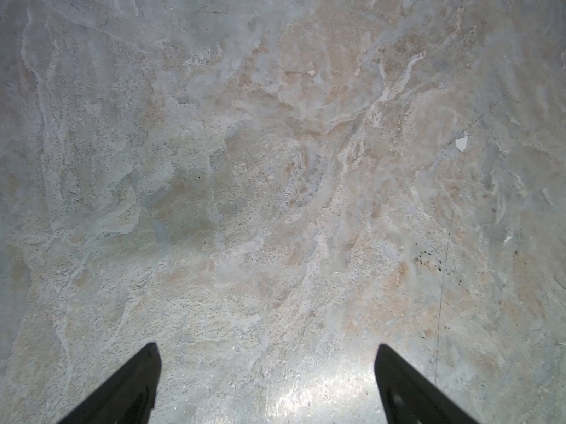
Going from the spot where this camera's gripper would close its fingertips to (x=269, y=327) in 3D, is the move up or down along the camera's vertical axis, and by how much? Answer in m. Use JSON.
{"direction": "down", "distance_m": 0.045}

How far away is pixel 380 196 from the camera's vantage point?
0.851 ft

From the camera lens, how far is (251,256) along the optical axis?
0.724ft

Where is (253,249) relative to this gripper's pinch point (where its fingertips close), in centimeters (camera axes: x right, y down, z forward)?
(-2.2, -2.0, 12.9)

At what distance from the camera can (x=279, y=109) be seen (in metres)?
0.252

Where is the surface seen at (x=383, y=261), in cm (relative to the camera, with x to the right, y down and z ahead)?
(10.0, 4.8, 24.8)

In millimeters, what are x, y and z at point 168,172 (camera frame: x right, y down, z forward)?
(-108, -34, 217)

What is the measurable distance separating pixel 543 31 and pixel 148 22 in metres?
0.501

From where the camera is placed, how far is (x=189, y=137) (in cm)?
22.6

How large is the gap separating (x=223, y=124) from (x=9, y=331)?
23.9cm

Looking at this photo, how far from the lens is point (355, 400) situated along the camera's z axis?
0.219 metres

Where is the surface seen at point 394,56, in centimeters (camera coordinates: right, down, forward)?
(13.0, -17.1, 29.4)

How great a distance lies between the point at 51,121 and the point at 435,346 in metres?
0.414

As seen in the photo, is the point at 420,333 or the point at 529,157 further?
the point at 529,157

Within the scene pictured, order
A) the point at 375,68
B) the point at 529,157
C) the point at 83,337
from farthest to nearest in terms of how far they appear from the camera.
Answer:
1. the point at 529,157
2. the point at 375,68
3. the point at 83,337

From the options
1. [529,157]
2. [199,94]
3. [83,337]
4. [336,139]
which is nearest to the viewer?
[83,337]

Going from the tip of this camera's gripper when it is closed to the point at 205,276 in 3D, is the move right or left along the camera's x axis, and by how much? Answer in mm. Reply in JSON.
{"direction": "left", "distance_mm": 63}

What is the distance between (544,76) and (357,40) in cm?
26.0

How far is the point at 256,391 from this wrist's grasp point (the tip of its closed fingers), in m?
0.145

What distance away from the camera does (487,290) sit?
26.7cm

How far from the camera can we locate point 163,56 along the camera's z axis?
0.769 feet

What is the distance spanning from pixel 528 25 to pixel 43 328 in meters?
0.633

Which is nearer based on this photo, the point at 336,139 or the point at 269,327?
the point at 269,327

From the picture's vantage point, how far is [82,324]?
0.597 ft

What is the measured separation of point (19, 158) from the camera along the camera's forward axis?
19.2 cm

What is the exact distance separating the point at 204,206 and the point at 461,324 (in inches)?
11.08

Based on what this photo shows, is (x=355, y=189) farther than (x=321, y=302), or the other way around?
(x=355, y=189)
